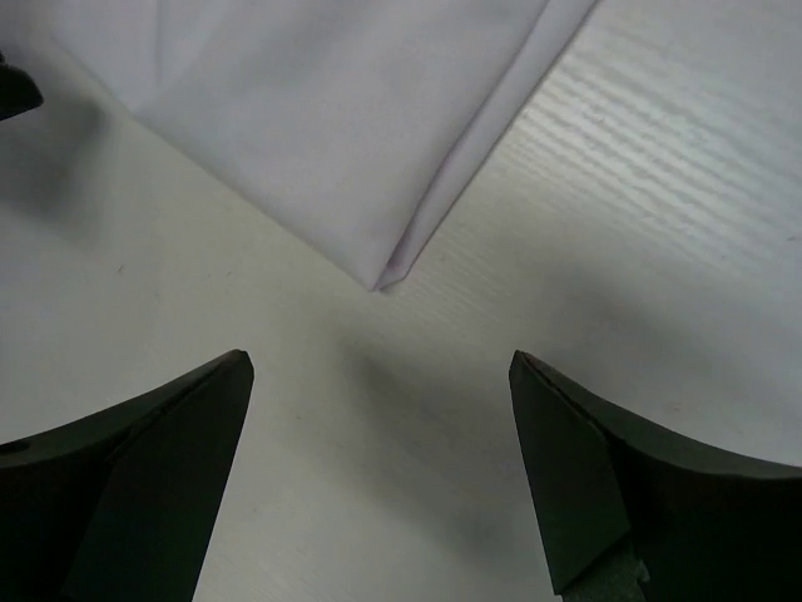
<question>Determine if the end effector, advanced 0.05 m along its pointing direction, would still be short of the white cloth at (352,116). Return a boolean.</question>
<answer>True</answer>
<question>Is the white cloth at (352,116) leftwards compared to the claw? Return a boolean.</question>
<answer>True</answer>
